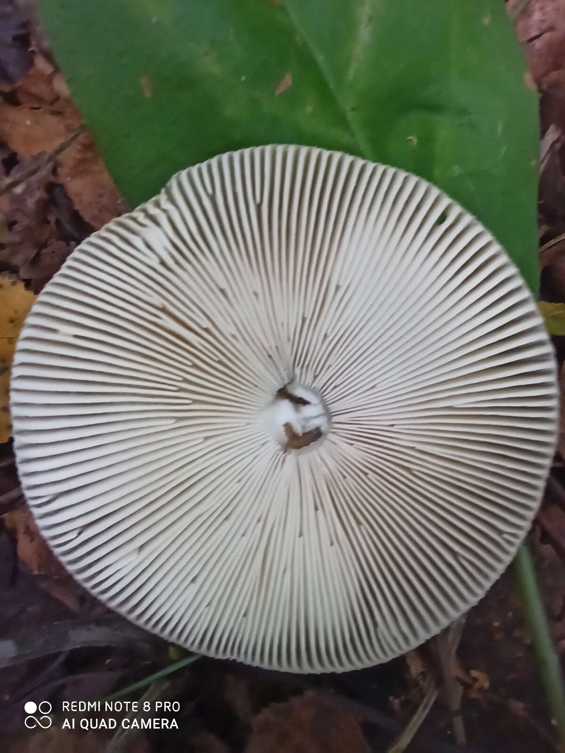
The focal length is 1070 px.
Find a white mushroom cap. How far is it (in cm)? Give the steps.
Position in the image: (286, 410)
Edges: (15, 425), (553, 395)
Size in pixels = √((553 - 15)² + (425 - 395)²) = 539 px
Real size ≈ 8.8 cm
Depth = focal length · real size / size in pixels = 1070 · 8.8 / 539 = 17.5 cm
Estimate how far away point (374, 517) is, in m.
0.18
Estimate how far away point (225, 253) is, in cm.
17.0
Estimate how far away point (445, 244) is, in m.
0.17
